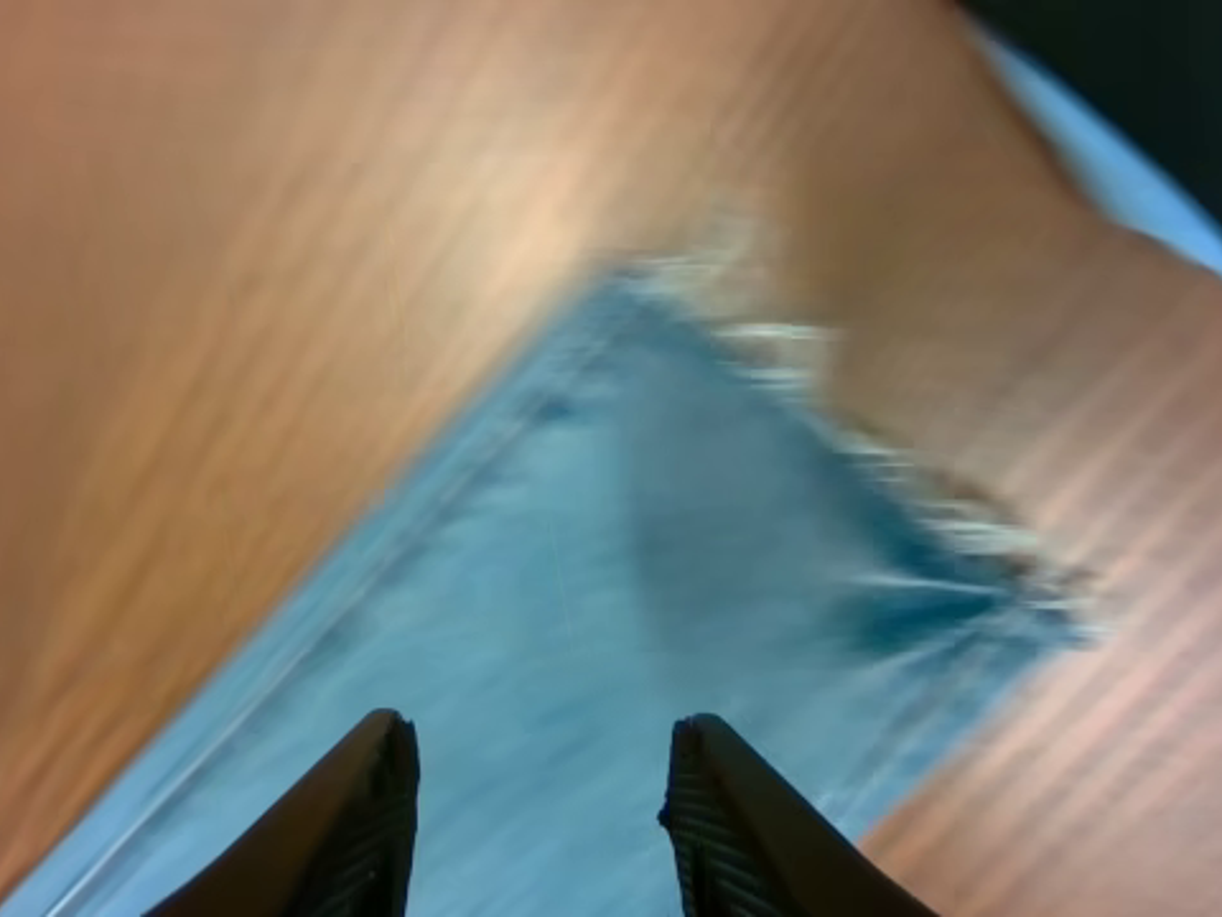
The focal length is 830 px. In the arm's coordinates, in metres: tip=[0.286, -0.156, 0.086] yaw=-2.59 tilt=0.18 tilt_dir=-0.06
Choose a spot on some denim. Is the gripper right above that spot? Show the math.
Denim: at (635, 561)
Spot straight below the gripper: (607, 475)
Error right in the image ≈ 0.008 m
Error up in the image ≈ -0.020 m
Image right, in the arm's axes = (cos(yaw), sin(yaw)) = (cos(-2.59), sin(-2.59)) = (-0.852, -0.524)
Image up, in the arm's axes = (-sin(yaw), cos(yaw)) = (0.524, -0.852)
Move = error right × image right + error up × image up = 0.008 × (-0.852, -0.524) + (-0.020) × (0.524, -0.852) = (-0.017, 0.013) m
Goal = tip + move = (0.286, -0.156) + (-0.017, 0.013) = (0.269, -0.143) m
Length of the move = √((-0.017)² + 0.013²) = 0.021 m
Lined up (within 0.02 m)? 0.021 ≥ 0.02, so no
